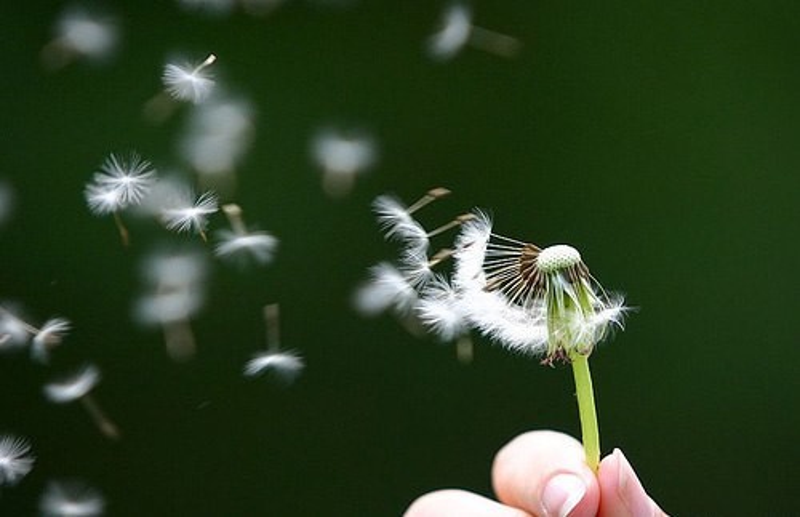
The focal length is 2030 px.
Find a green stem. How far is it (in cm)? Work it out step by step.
Location: (586, 408)
Opposite edges: (580, 354), (596, 471)
Span in pixels = √((596 − 580)² + (471 − 354)²) = 118 px
Actual span ≈ 2.1 cm
Depth = focal length × actual span ÷ span in pixels = 2030 × 2.1 ÷ 118 = 36.1 cm
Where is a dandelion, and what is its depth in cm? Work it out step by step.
Location: (506, 296)
Opposite edges: (378, 216), (596, 344)
Span in pixels = √((596 − 378)² + (344 − 216)²) = 253 px
Actual span ≈ 4.8 cm
Depth = focal length × actual span ÷ span in pixels = 2030 × 4.8 ÷ 253 = 38.5 cm
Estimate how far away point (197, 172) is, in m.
0.52
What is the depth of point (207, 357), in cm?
56.7
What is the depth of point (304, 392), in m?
0.58
